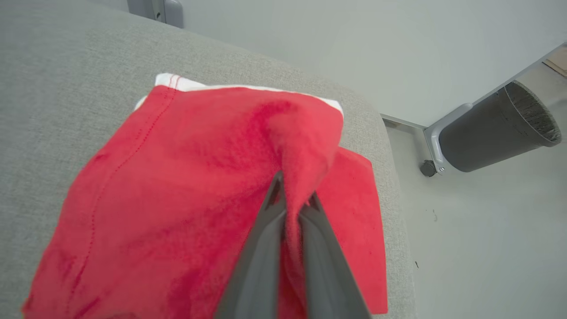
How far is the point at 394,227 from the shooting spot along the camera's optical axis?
0.248m

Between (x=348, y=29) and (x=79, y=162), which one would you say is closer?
(x=79, y=162)

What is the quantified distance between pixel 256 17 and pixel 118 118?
0.465 meters

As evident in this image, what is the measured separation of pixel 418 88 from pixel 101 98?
79.6 centimetres

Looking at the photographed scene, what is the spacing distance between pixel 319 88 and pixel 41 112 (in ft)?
1.006

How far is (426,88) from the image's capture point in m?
0.689

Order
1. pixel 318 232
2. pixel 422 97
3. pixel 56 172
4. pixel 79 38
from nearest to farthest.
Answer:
pixel 318 232 < pixel 56 172 < pixel 79 38 < pixel 422 97

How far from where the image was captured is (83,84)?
192 millimetres

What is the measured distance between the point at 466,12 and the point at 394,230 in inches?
22.06

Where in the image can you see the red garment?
(186, 191)

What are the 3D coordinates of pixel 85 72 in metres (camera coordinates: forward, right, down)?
(0.197, -0.186, -0.080)

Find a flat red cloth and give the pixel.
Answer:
(356,208)

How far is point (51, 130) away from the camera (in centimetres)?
16.6

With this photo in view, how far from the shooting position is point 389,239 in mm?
237

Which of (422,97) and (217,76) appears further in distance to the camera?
(422,97)

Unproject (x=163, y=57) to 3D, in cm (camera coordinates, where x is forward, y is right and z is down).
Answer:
(23.9, -13.3, -11.2)

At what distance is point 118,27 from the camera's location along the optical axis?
0.782 ft

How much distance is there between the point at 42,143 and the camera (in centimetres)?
16.0

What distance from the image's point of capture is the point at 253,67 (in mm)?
291
